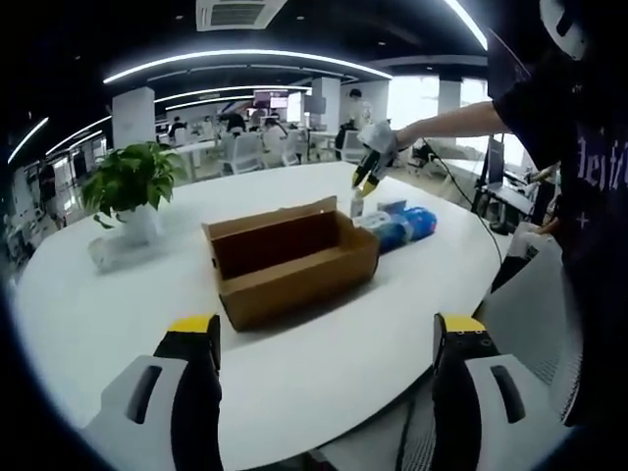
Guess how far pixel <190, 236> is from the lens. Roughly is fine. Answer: 52 centimetres
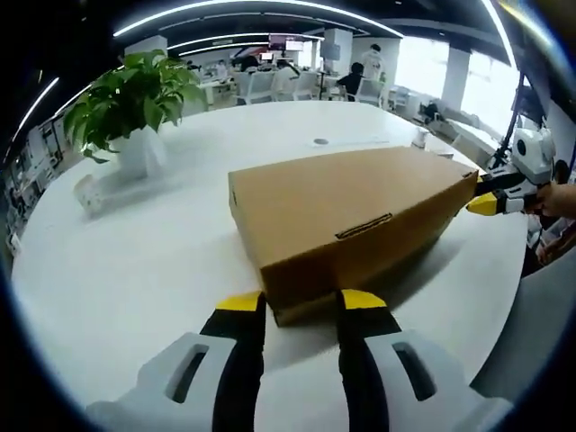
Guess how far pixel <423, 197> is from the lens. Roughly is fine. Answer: 12 centimetres
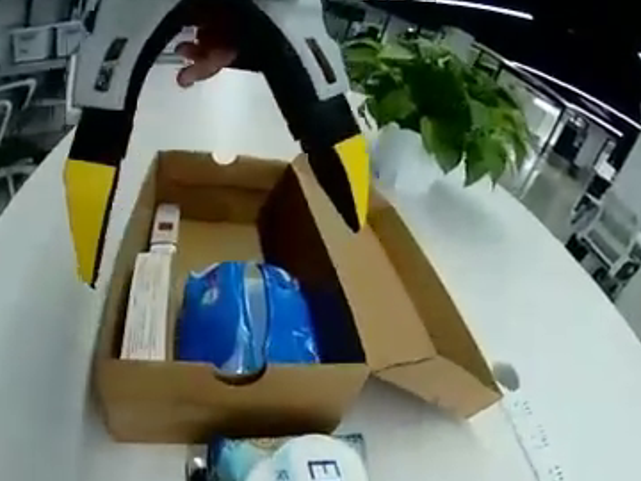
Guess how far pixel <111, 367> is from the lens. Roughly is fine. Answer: 16 centimetres
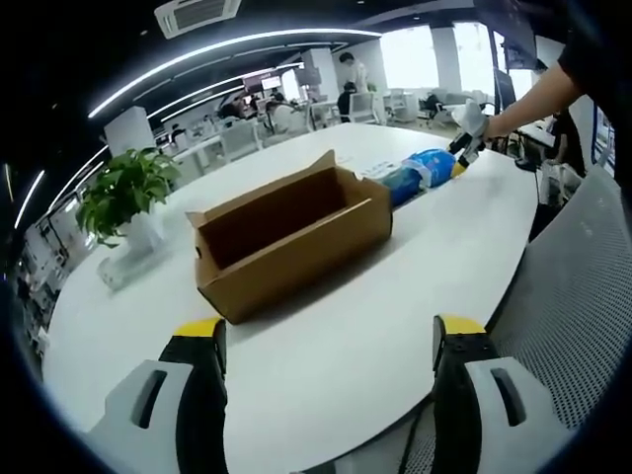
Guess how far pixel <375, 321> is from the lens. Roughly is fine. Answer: 23 centimetres
